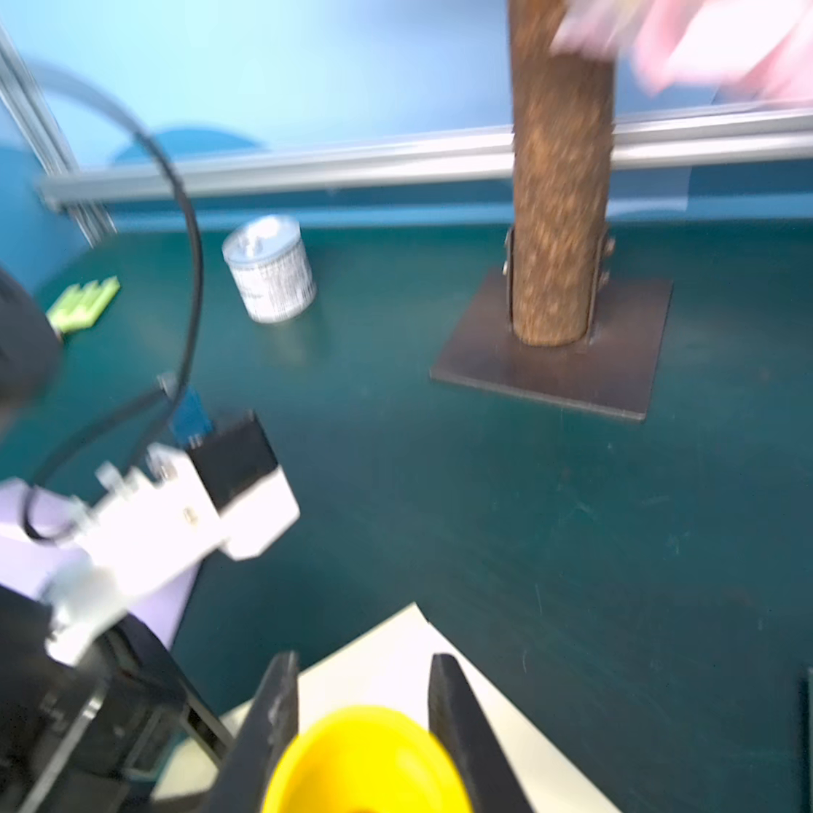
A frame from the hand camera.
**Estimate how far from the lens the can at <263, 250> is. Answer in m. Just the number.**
0.463

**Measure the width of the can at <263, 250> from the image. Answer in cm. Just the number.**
7.0

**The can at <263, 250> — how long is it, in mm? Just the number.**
110

